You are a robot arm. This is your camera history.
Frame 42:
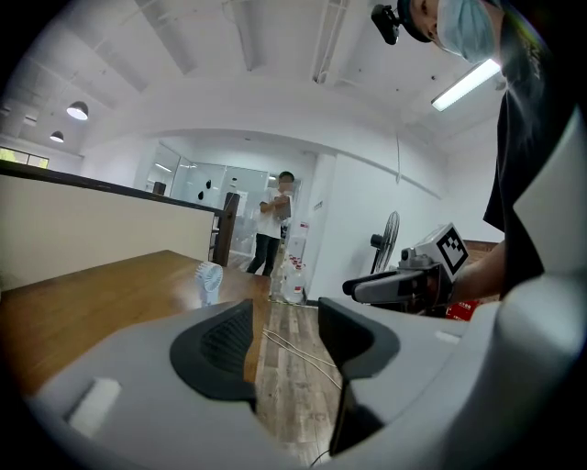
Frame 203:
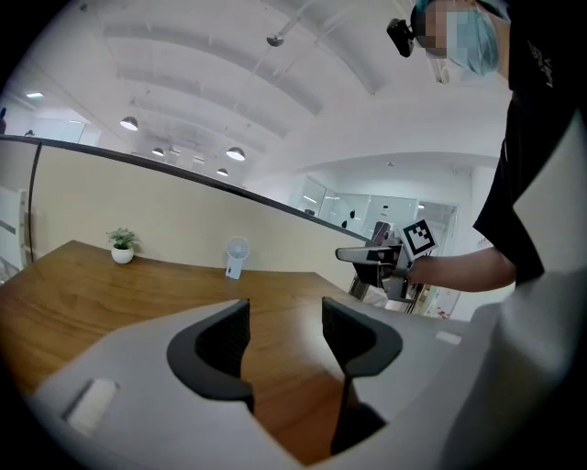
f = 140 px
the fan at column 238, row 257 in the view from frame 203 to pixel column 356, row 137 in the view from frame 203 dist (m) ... 2.45
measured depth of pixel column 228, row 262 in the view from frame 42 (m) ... 2.66
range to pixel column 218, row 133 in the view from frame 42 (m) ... 1.69
